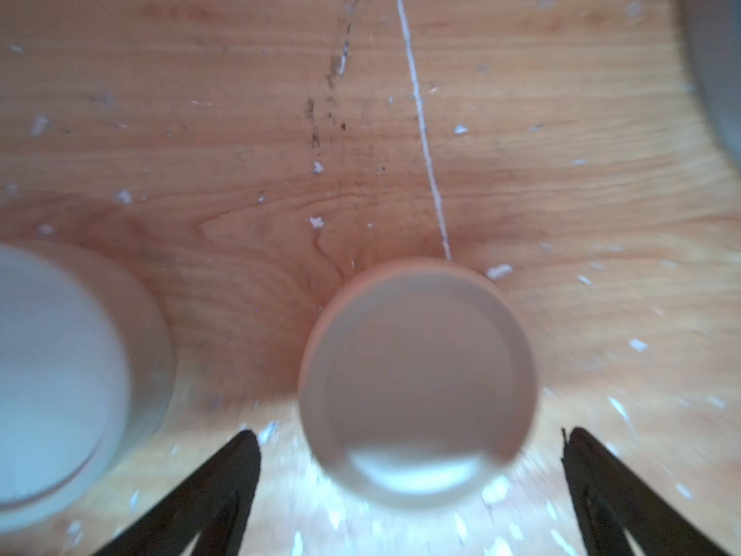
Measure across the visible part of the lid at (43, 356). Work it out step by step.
Physical span ~ 7.2 cm
Opposite edges: (43, 260), (43, 517)
Span in pixels = 517 - 260 = 257 px
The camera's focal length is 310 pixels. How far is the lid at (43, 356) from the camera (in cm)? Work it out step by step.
Distance from the camera = focal length * physical span / span in pixels = 310 * 7.2 / 257 = 8.7 cm
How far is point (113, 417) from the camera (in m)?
0.095
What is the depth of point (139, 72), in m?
0.106
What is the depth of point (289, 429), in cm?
11.8
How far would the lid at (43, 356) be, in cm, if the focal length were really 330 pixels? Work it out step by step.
Distance from the camera = focal length * physical span / span in pixels = 330 * 7.2 / 257 = 9.2 cm
